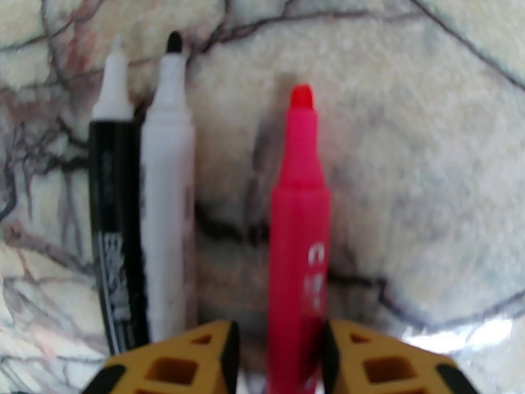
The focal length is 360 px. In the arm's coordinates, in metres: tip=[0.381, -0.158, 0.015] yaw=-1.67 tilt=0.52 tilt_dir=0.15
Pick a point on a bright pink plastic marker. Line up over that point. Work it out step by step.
Bright pink plastic marker: pixel (301, 199)
Going straight down, the gripper lands at: (263, 322)
Error right in the image ≈ 0.011 m
Error up in the image ≈ 0.036 m
Image right, in the arm's axes = (cos(yaw), sin(yaw)) = (cos(-1.67), sin(-1.67)) = (-0.099, -0.995)
Image up, in the arm's axes = (-sin(yaw), cos(yaw)) = (0.995, -0.099)
Move = error right * image right + error up * image up = 0.011 * (-0.099, -0.995) + 0.036 * (0.995, -0.099) = (0.035, -0.015) m
Goal = tip + move = (0.381, -0.158) + (0.035, -0.015) = (0.416, -0.173) m
Distance to move = sqrt(0.035^2 + (-0.015)^2) = 0.038 m
Lined up already (within 0.02 m)? 0.038 >= 0.02, so no
